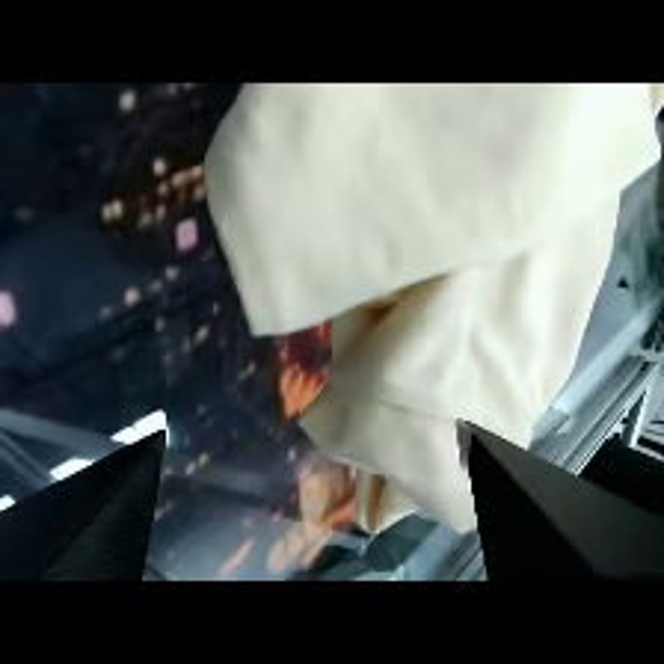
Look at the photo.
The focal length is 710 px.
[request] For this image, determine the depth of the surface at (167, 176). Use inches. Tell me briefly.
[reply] From the lens, the surface at (167, 176) is about 8.2 in away.
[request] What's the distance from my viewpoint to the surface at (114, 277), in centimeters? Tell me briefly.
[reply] The depth of the surface at (114, 277) is 20.8 cm.
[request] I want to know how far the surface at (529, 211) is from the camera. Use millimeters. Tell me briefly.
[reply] Looking through the camera, the surface at (529, 211) is about 236 mm away.
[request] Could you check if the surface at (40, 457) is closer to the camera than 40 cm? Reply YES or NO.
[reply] YES
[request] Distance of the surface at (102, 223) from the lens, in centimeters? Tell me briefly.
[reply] From the viewpoint of this photo, the surface at (102, 223) is 19.8 cm away.
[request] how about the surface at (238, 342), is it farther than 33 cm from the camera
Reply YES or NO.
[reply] NO
